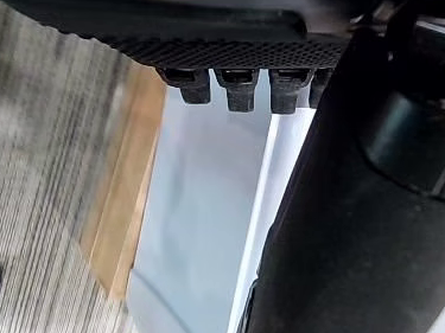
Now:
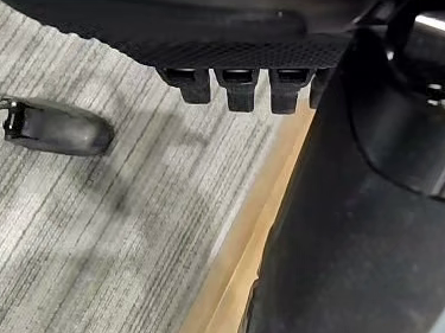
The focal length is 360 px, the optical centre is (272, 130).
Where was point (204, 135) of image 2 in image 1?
hidden
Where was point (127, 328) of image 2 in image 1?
[38, 210]
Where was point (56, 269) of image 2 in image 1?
out of view
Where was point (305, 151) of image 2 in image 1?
on the gripper
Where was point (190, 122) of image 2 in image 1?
out of view
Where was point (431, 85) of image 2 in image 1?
on the gripper
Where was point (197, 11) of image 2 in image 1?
on the gripper
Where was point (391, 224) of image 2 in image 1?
on the gripper
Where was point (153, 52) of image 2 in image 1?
on the gripper
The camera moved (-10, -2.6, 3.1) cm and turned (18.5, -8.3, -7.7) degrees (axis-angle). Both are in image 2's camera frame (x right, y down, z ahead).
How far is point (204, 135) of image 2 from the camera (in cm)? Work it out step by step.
Match in image 1: hidden, so can't triangulate
Depth ≈ 55.3 cm
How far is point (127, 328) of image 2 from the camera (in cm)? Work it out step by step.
Match in image 1: (38, 210)
Lens distortion: small
Without the rotation = (38, 210) rotated by (-18.5, 8.3, 7.7) degrees = (68, 301)
Disparity in x = 68 − 127 = -59 px
Pixels from centre = 68 − 272 = -204 px
Depth = (focal length × move right − pixels from centre × move ahead) / disparity = (360 × (-10) − (-204) × 3.1) / (-59) = (-3600 − (-632.4)) / (-59) = -2967.6 / (-59) = 50.3 cm
